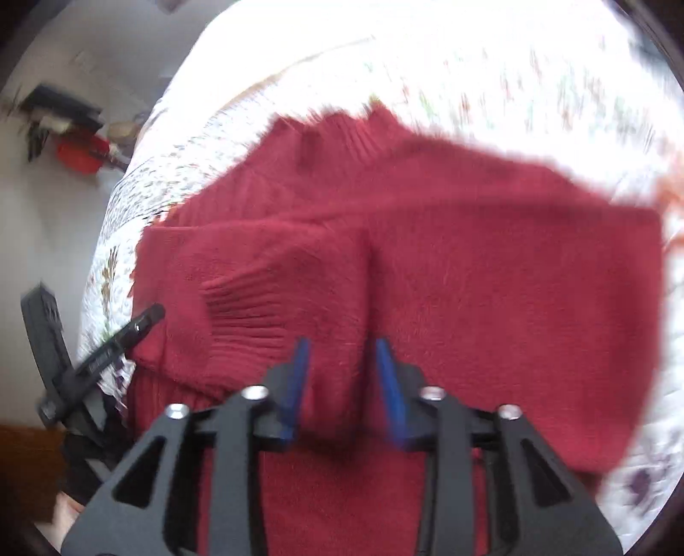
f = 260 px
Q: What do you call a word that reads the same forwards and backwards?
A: A palindrome
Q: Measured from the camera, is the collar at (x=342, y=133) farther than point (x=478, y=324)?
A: yes
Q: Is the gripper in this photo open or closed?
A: Open
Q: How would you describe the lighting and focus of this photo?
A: The photo is soft and slightly blurry, with a bright, washed-out area at the top.
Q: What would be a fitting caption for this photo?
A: A gripper reaches over a red knitted garment being folded on a patterned cloth.
